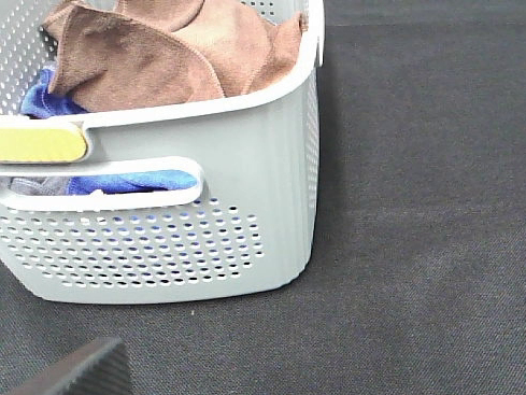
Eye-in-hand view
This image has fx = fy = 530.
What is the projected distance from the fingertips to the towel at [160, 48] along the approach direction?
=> Roughly 38.1 cm.
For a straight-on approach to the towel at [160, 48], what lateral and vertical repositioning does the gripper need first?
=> Left 14.8 cm and up 5.9 cm.
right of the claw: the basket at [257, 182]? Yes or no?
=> No.
